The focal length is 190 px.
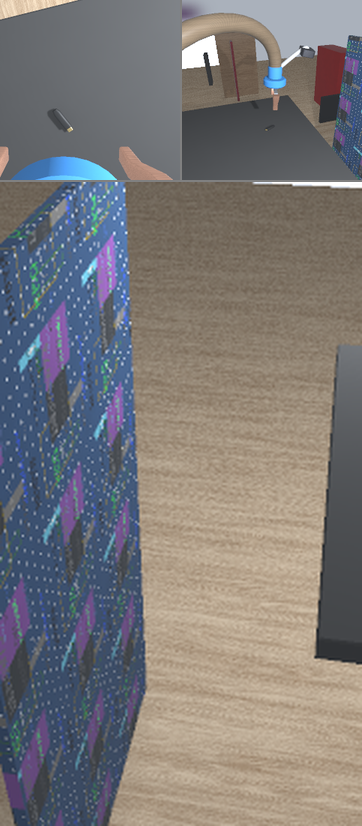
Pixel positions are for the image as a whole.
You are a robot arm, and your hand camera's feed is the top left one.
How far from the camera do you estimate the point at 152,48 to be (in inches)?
11.41

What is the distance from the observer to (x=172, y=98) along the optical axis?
31.5 centimetres

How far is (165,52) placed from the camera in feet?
0.964

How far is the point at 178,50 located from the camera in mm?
296

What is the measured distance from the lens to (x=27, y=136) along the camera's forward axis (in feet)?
0.980

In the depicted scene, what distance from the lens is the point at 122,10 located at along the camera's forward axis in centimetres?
26.9

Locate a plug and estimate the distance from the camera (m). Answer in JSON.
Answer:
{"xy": [62, 120], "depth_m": 0.291}

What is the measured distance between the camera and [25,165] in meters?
0.312
